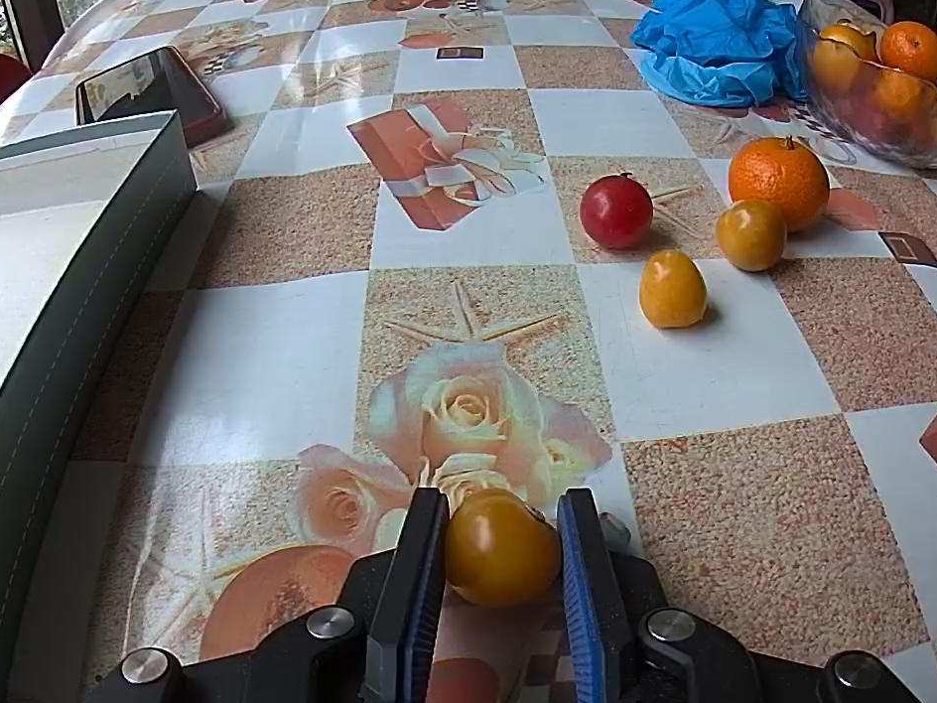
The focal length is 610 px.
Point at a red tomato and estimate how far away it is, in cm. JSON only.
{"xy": [615, 210], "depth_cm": 18.0}
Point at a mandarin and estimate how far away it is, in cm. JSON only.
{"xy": [779, 182], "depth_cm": 18.3}
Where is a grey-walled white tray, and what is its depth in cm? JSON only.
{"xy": [43, 358], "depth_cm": 12.1}
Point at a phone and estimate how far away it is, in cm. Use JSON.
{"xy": [149, 95], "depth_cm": 27.4}
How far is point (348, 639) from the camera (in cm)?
7.5
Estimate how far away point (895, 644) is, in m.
0.104
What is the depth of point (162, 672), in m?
0.063
